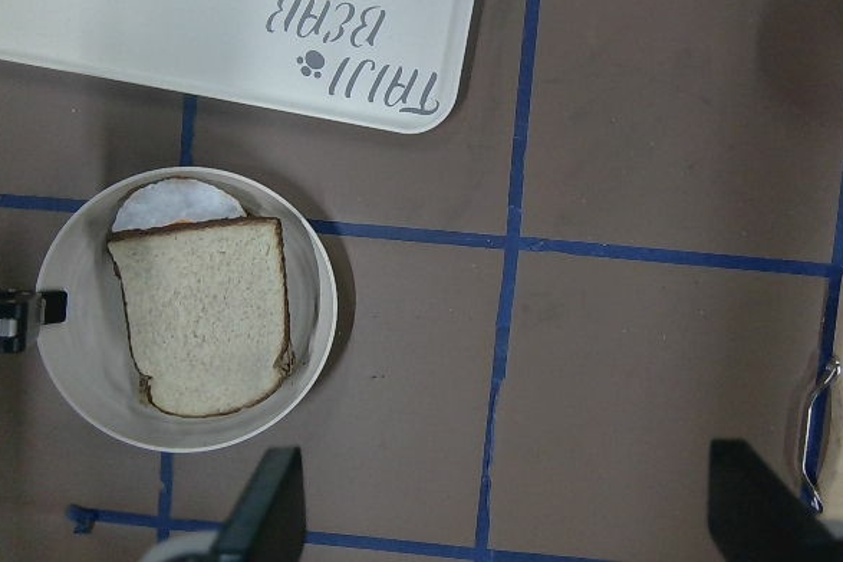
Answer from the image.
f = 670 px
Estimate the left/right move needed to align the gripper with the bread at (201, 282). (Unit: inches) 7.6 in to the left
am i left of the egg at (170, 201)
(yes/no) no
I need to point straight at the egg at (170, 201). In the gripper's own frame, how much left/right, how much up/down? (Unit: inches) 8.5 in to the left; 1.3 in up
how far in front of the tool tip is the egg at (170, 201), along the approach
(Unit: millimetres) 327 mm
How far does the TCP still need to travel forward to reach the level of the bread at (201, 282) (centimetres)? 31.8 cm
